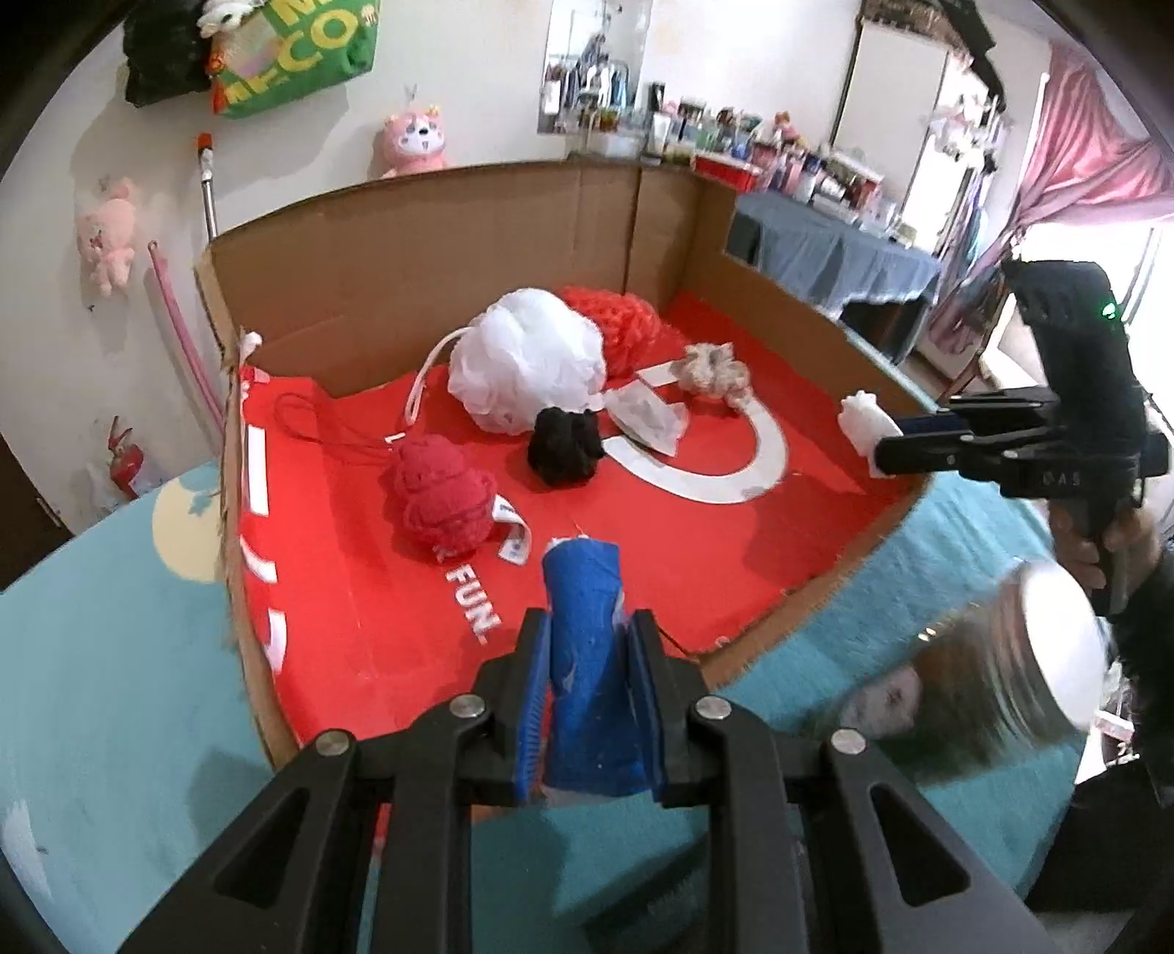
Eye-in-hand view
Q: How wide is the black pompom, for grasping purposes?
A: approx. 39 millimeters
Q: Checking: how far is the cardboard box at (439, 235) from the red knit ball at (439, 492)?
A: approx. 163 millimeters
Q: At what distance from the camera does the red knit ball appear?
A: approx. 192 millimeters
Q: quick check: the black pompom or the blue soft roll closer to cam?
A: the blue soft roll
